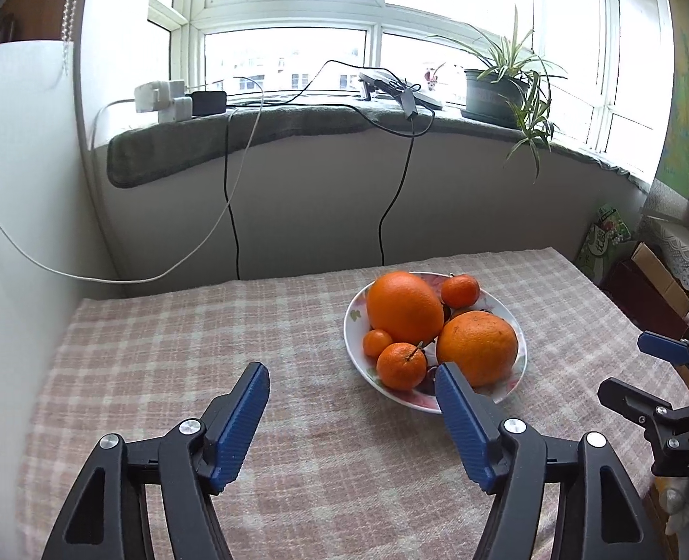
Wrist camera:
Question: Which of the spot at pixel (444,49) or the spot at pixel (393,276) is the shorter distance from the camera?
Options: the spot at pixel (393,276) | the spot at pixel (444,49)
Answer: the spot at pixel (393,276)

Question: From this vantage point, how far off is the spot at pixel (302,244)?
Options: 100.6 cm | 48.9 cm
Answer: 48.9 cm

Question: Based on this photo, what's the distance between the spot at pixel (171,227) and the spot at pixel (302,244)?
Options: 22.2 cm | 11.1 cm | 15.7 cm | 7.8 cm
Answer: 22.2 cm

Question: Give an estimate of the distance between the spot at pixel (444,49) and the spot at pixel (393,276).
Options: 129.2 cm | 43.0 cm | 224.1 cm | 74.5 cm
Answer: 129.2 cm

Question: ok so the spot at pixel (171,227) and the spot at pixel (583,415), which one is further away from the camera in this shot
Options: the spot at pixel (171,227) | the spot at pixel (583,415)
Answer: the spot at pixel (171,227)

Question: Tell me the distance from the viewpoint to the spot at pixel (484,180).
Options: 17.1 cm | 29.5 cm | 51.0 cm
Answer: 51.0 cm

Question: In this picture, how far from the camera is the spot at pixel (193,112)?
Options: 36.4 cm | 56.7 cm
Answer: 36.4 cm

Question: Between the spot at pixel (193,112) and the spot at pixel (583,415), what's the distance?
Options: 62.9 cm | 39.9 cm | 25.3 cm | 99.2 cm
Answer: 62.9 cm

